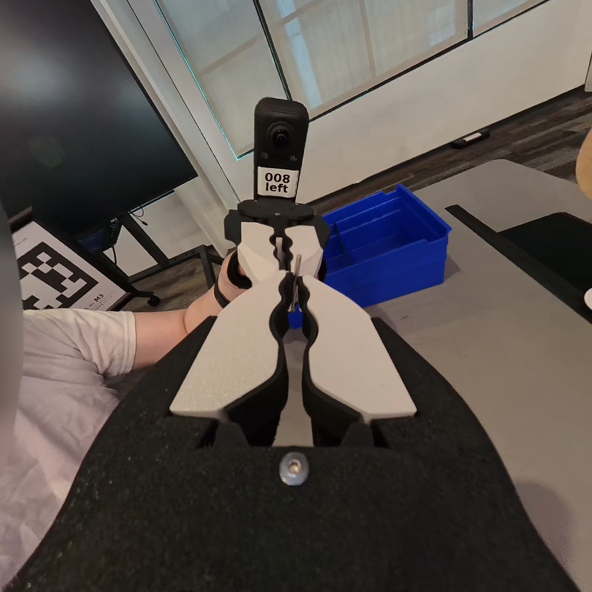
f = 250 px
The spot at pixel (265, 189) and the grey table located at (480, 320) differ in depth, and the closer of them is the spot at pixel (265, 189).
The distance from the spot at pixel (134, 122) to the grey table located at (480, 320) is one hundred seventy-one centimetres.
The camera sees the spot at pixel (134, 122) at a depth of one hundred twenty-eight centimetres.
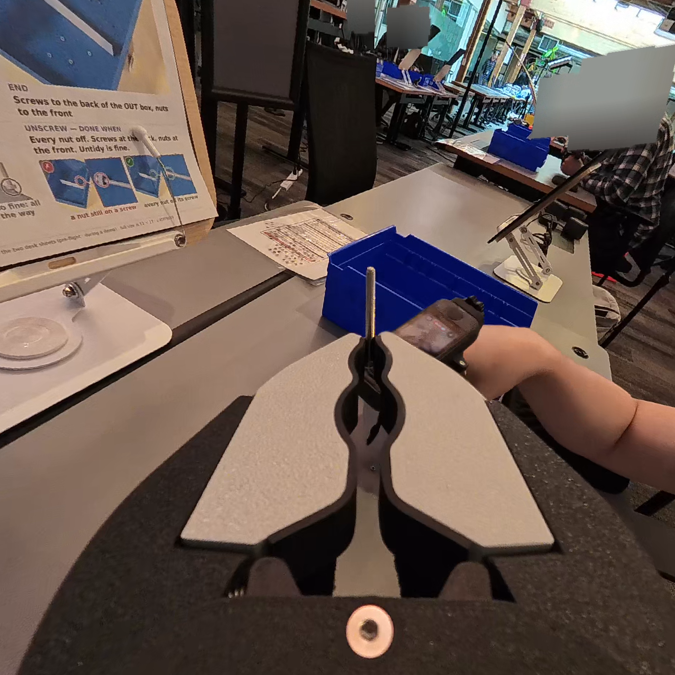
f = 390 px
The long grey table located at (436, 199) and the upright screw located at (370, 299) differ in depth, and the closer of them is the upright screw.
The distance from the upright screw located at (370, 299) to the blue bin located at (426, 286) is fifty-six centimetres.
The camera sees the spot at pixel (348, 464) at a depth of eight centimetres.
